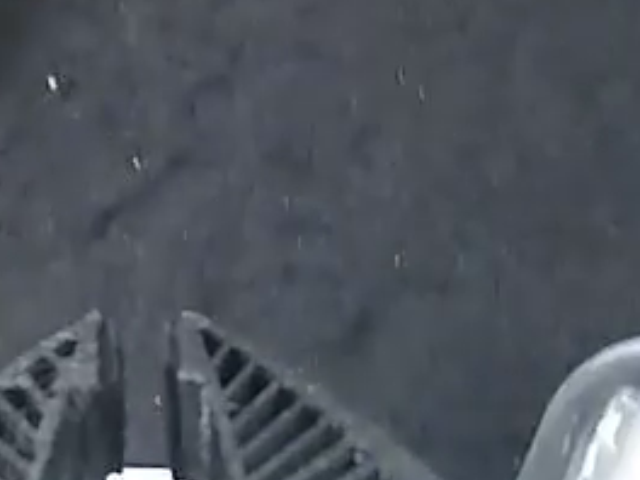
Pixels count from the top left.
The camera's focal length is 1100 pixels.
How far does the surface at (224, 10) lie from the point of view of this shot (inches)? Just the number.
=> 8.9
Is the surface at (558, 473) further back in the scene than the surface at (156, 185)? Write 1 for yes and 0 for no.
=> 0
The surface at (469, 144) is how far from the surface at (558, 473) (inches)? Just the number.
=> 2.8
